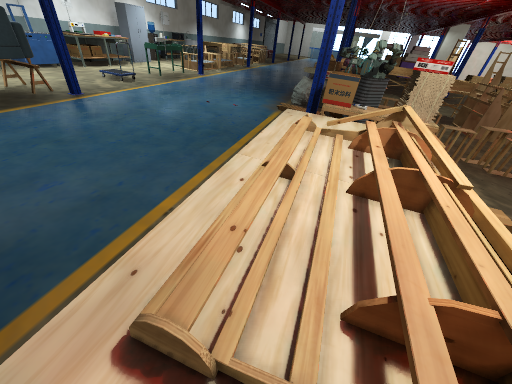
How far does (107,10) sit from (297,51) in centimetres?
2666.5

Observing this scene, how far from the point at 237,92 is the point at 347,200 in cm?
595.8

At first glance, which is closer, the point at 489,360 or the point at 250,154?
the point at 489,360

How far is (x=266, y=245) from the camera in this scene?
66.6 centimetres

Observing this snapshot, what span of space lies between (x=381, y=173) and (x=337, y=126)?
115.7cm

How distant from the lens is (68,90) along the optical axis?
14.999 ft

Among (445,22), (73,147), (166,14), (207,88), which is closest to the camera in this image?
(73,147)

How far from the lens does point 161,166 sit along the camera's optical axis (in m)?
2.49

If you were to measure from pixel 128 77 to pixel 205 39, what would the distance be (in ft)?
30.91

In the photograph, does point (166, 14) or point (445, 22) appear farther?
point (445, 22)

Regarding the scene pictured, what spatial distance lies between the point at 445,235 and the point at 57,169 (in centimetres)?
304.9

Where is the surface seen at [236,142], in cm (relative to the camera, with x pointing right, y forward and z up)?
(-28.8, 328.0, 73.0)

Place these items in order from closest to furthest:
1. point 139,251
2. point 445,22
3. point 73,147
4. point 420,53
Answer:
1. point 139,251
2. point 73,147
3. point 445,22
4. point 420,53

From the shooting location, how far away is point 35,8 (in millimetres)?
6147

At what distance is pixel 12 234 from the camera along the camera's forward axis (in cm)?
153.9

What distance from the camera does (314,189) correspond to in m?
1.04

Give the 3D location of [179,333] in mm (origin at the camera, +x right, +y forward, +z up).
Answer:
(-132, 385, -245)

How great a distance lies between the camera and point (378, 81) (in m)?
2.91

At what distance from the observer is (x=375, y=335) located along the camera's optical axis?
53.0 cm

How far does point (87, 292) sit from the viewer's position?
0.54 meters

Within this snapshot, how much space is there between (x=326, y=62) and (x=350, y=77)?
1.547ft

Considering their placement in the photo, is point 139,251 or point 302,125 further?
point 302,125

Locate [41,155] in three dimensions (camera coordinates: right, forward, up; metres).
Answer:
(-2.329, 2.416, 0.396)
